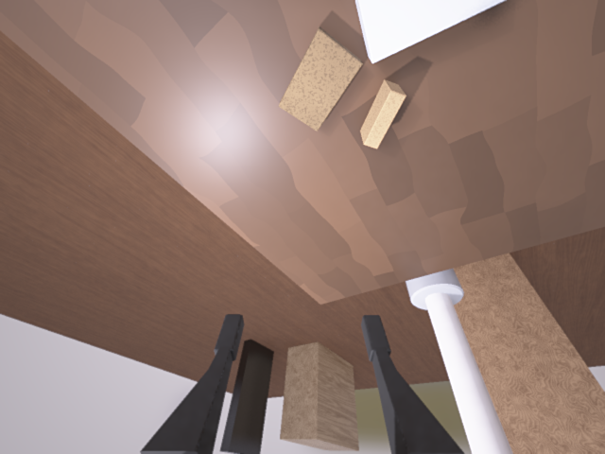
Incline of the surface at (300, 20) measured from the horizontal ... 0 deg
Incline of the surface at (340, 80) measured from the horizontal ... 0 deg
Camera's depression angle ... 46 deg
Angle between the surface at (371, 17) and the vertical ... 90 deg
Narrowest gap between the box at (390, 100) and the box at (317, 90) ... 29 millimetres
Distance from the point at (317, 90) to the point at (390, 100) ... 67 millimetres
